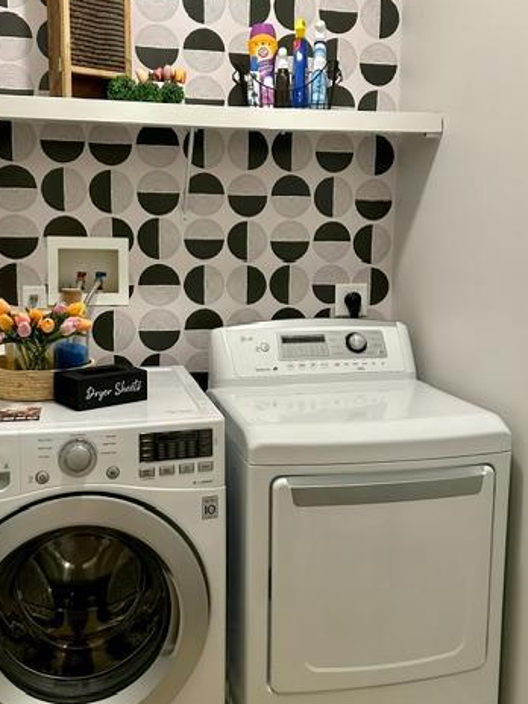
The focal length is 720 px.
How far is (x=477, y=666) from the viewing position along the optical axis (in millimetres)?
1864

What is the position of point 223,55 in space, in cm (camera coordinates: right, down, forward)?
(-13, -95, 226)

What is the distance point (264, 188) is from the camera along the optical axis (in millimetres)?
2363

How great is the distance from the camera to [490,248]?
1.92 meters

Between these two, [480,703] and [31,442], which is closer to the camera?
[31,442]

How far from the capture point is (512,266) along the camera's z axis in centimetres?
183

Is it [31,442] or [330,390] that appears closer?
[31,442]

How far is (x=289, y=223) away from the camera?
2.40 metres

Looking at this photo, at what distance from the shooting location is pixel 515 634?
190cm

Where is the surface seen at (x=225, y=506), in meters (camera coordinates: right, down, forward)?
(-0.09, 0.36, 1.72)

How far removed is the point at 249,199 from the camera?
236 cm

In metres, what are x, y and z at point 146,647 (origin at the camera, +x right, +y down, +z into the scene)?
(-0.29, 0.72, 1.78)

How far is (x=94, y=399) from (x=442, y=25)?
58.6 inches

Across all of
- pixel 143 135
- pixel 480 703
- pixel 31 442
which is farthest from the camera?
pixel 143 135

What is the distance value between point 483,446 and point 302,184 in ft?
3.55

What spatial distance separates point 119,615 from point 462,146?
157cm

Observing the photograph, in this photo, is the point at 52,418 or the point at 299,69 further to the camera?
the point at 299,69

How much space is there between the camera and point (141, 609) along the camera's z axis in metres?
1.82

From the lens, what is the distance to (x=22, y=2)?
81.4 inches

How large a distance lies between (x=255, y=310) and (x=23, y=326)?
2.78ft

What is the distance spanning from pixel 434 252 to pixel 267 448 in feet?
3.03

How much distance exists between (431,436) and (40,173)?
1.38 meters

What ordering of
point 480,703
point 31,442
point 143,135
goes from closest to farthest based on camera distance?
1. point 31,442
2. point 480,703
3. point 143,135
